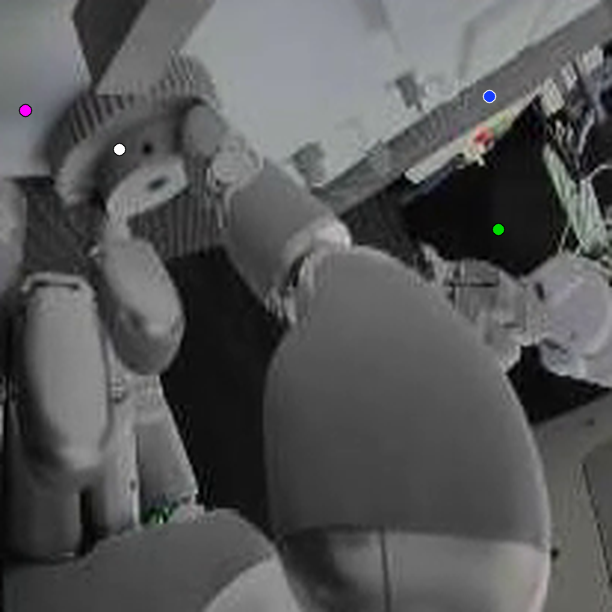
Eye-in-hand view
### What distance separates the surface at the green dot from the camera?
2493 mm

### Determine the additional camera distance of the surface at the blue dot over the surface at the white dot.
379 mm

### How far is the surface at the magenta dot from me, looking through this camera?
83 mm

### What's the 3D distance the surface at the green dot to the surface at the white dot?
2743 mm

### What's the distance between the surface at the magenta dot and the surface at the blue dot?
547 mm

